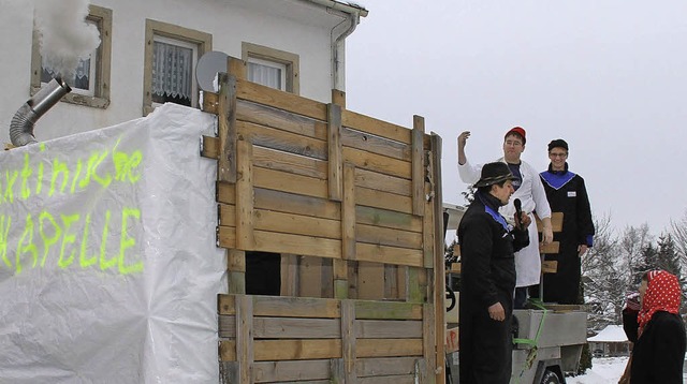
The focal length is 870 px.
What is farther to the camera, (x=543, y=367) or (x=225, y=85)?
(x=543, y=367)

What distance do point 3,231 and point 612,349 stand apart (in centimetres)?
2651

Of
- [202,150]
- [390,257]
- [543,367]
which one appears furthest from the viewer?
[543,367]

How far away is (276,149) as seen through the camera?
5.07 meters

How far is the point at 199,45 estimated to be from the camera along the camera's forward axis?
500 inches

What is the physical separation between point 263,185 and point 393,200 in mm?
1165

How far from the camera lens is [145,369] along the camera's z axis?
4.48 meters

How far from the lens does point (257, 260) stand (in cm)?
536

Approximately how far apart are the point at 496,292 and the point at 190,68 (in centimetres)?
781

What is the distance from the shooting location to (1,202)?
19.9ft

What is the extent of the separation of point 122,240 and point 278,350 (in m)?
1.05

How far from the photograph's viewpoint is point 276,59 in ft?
44.4

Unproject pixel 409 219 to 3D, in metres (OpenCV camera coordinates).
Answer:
(0.45, 0.19, 5.92)

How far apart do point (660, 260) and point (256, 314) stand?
181 ft

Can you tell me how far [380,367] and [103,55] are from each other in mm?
7417

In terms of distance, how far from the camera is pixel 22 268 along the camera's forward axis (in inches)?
220

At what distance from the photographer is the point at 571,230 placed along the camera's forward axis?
860 cm

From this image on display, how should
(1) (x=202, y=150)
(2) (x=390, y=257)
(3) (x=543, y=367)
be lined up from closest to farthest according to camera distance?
1. (1) (x=202, y=150)
2. (2) (x=390, y=257)
3. (3) (x=543, y=367)

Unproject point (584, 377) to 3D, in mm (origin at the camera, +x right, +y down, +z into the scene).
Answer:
(4110, 3158, 14867)

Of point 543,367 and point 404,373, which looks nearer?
point 404,373

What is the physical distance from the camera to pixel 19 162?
5.89 metres

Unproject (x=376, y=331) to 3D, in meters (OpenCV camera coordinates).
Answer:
(0.21, 0.89, 5.53)

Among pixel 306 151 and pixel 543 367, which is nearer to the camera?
pixel 306 151
